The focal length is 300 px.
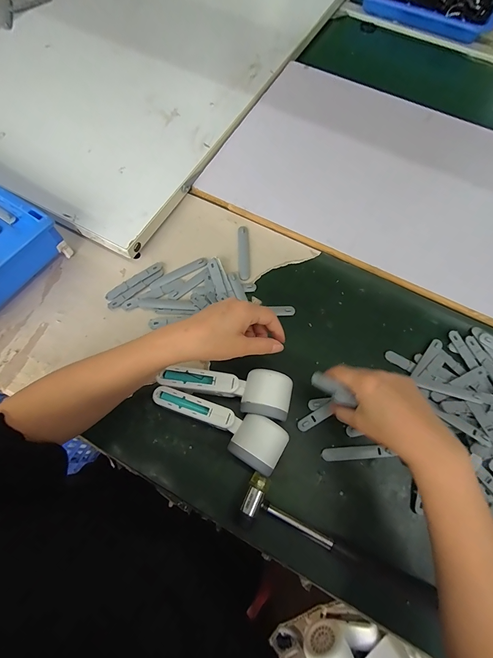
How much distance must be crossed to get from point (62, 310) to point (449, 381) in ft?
1.83

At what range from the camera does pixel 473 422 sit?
38.9 cm

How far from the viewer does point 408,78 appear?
695 millimetres

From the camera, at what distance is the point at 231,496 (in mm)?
365

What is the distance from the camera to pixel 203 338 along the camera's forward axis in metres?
0.30

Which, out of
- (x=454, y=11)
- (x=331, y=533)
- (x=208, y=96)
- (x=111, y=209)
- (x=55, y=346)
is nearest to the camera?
(x=331, y=533)

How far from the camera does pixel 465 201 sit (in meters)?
0.59

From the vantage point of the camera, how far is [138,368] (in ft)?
0.98

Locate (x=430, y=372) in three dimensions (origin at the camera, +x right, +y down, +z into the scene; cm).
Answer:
(25.4, 6.0, 41.4)

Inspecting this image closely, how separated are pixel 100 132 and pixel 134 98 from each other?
118 millimetres

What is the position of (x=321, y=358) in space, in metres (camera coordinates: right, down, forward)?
(0.107, 0.042, 0.429)

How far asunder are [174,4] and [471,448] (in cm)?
103.4

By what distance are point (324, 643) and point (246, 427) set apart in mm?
331

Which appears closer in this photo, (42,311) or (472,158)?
(42,311)

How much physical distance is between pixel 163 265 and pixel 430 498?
1.422 ft

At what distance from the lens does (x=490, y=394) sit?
40.3 cm

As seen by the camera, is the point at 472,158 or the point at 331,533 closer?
the point at 331,533

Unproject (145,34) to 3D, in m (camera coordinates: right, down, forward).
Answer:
(-0.220, -0.639, 0.652)

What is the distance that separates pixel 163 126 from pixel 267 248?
0.30 m

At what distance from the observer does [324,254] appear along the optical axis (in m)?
0.48

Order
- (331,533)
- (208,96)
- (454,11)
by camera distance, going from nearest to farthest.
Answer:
(331,533) → (208,96) → (454,11)

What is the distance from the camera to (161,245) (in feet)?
1.59

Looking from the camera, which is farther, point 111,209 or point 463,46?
point 463,46
